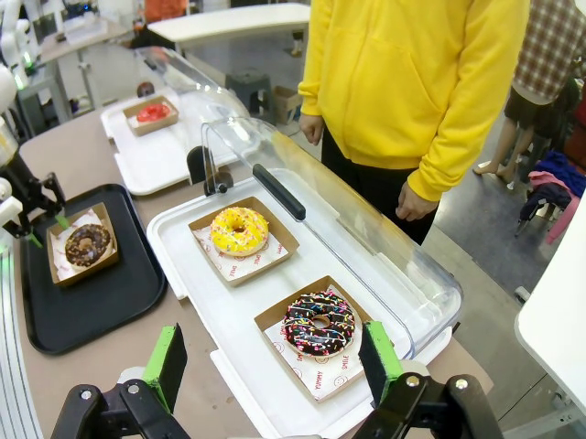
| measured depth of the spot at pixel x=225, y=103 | 22 inches. |
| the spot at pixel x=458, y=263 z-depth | 61 inches. |
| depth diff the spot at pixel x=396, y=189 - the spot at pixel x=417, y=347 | 16 inches. |
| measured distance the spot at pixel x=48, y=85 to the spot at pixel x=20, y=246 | 61 inches. |
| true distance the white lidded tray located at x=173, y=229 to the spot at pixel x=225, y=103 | 10 inches. |
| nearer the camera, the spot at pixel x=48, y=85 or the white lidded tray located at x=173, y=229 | The white lidded tray located at x=173, y=229. |
